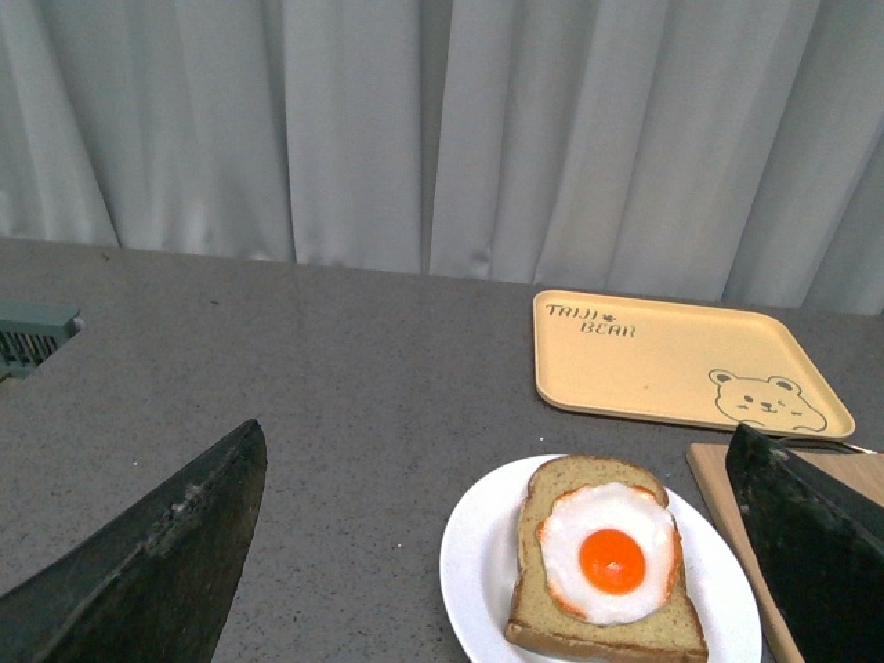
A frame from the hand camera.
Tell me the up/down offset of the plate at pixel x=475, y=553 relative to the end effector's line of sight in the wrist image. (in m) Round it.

The plate at pixel x=475, y=553 is 0.24 metres down.

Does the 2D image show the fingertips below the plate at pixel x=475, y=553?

No.

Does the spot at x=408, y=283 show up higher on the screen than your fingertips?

Yes.

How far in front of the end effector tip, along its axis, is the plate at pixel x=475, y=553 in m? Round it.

0.17 metres ahead.

